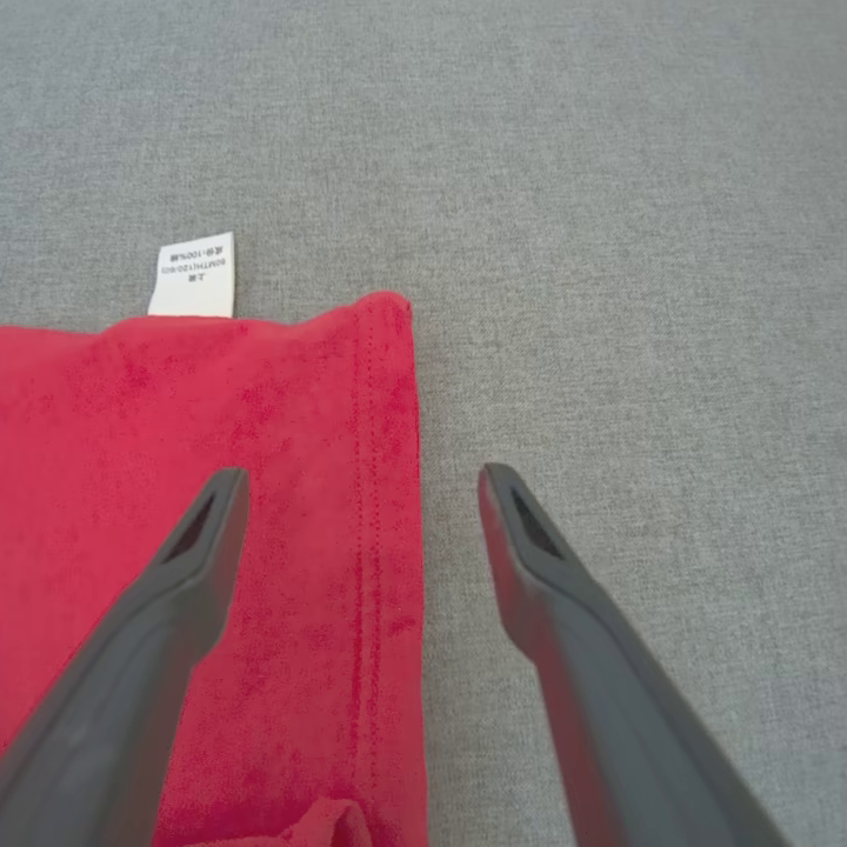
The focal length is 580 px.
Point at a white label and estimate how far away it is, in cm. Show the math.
Pixel: (195, 277)
Edge pixels: (157, 274), (234, 274)
Apparent size = 234 − 157 = 77 px
True size ≈ 2.6 cm
Distance from the camera = focal length × true size ÷ apparent size = 580 × 2.6 ÷ 77 = 19.6 cm
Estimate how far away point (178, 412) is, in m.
0.174
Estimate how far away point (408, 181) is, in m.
0.210
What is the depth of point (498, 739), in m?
0.155
